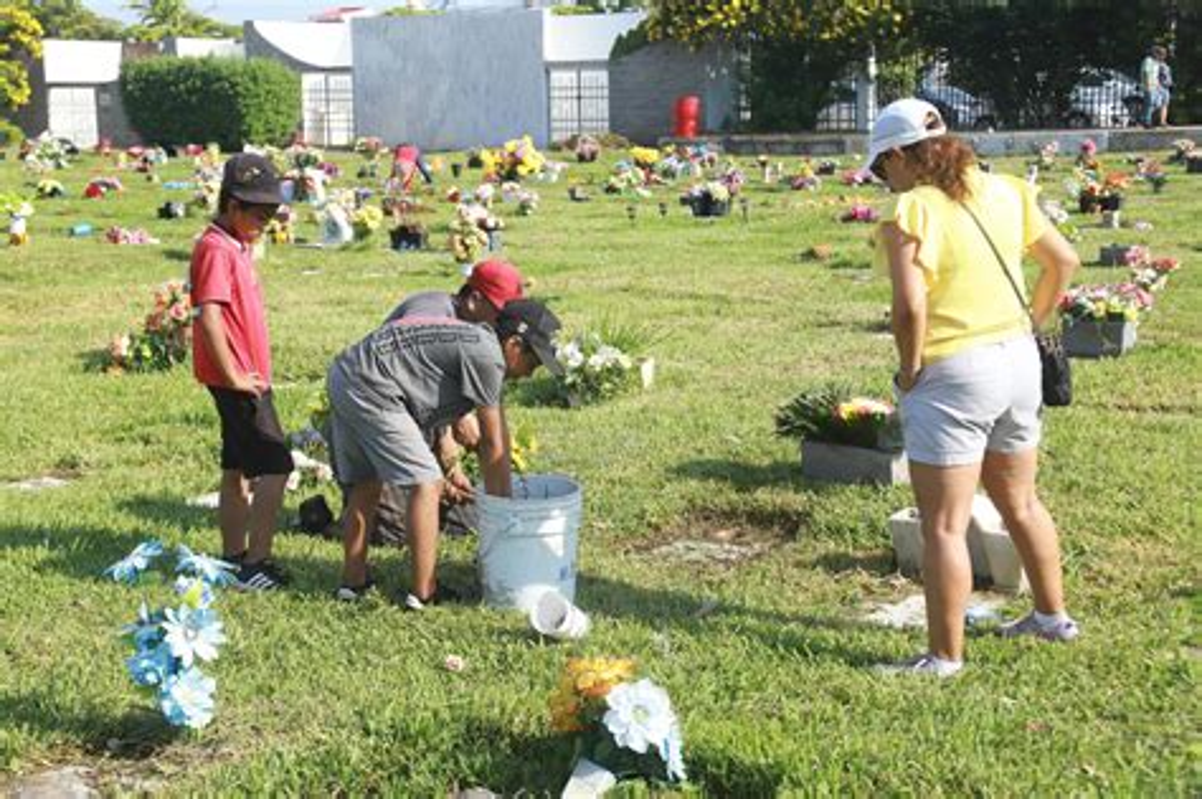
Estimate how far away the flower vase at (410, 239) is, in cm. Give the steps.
Edges: (389, 237), (426, 237)
Actual size ≈ 37.1 cm
Size in pixels = 426 − 389 = 37 px
Focal length ≈ 1610 px
Depth = focal length × actual size ÷ size in pixels = 1610 × 37.1 ÷ 37 = 1614.4 cm
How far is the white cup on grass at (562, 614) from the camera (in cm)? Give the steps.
Edges: (527, 616), (589, 616)
Actual size ≈ 19.3 cm
Size in pixels = 589 − 527 = 62 px
Depth = focal length × actual size ÷ size in pixels = 1610 × 19.3 ÷ 62 = 501.2 cm
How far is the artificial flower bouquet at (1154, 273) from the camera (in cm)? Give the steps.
Edges: (1128, 279), (1180, 265)
Actual size ≈ 38.0 cm
Size in pixels = √((1180 − 1128)² + (279 − 265)²) = 54 px
Depth = focal length × actual size ÷ size in pixels = 1610 × 38.0 ÷ 54 = 1133.0 cm
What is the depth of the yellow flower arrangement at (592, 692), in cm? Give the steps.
Edges: (623, 658), (553, 729)
Actual size ≈ 24.8 cm
Size in pixels = √((623 − 553)² + (729 − 658)²) = 100 px
Depth = focal length × actual size ÷ size in pixels = 1610 × 24.8 ÷ 100 = 399.3 cm
